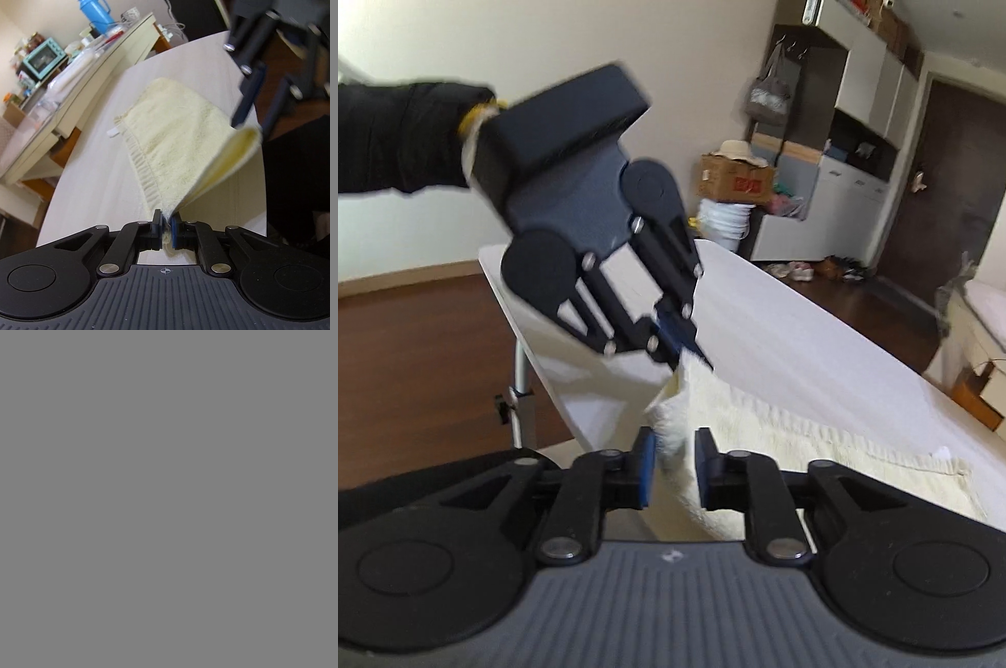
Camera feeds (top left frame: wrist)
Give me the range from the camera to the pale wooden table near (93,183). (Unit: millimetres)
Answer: about 297 millimetres
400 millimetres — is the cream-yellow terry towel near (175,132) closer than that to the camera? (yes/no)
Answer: yes
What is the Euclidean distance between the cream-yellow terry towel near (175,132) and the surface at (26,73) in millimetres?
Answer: about 1853 millimetres
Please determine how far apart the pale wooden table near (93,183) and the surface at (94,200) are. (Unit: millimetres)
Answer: about 37 millimetres
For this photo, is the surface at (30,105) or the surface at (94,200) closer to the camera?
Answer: the surface at (94,200)
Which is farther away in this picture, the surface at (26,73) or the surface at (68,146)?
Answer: the surface at (26,73)
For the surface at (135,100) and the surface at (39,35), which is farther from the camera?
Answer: the surface at (39,35)
